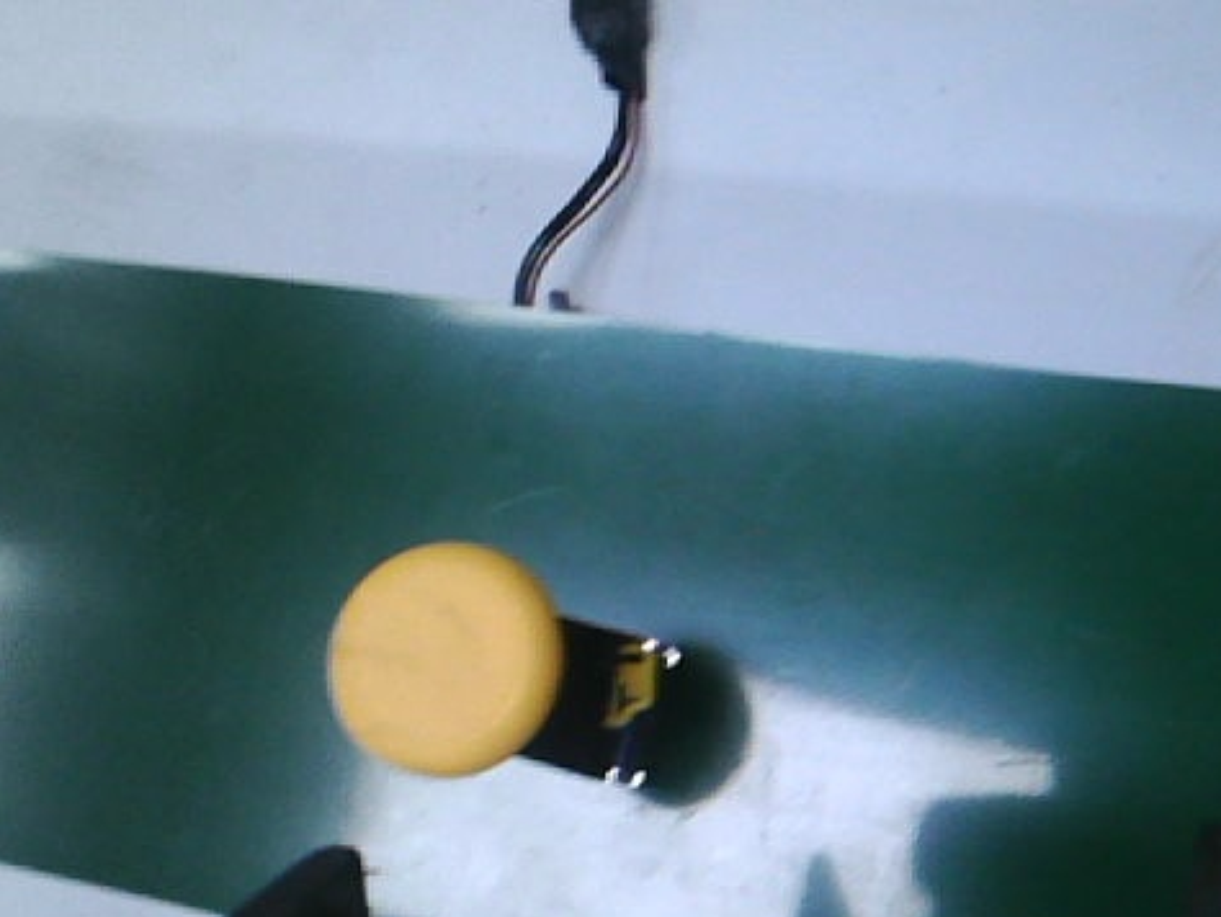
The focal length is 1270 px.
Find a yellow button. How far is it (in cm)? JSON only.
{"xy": [446, 650], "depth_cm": 14.9}
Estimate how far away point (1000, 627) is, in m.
0.256
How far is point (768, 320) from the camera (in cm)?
35.2
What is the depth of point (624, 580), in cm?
27.2
